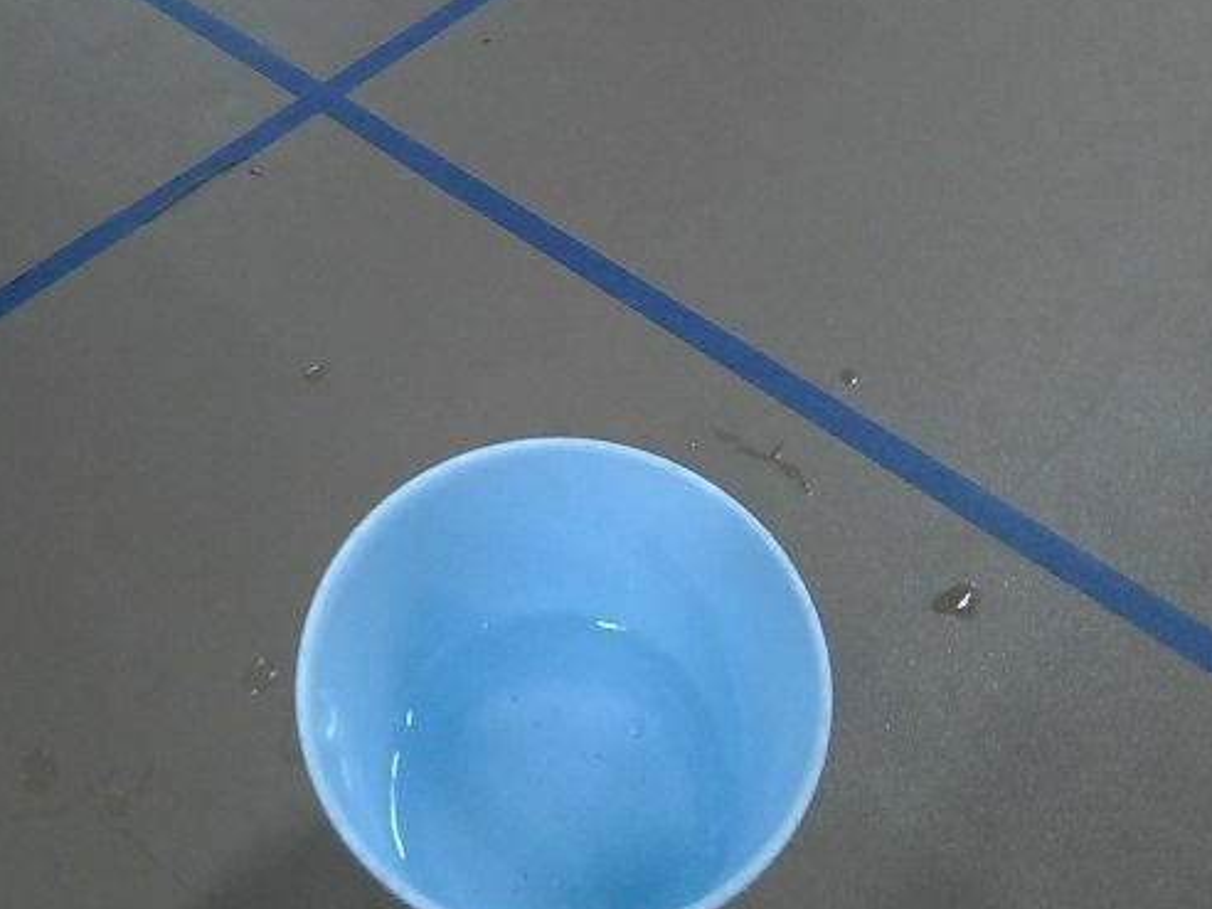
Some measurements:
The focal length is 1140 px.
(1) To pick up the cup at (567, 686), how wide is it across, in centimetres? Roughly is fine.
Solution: 8 centimetres
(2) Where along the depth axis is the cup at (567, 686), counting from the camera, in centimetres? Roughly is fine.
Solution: 24 centimetres
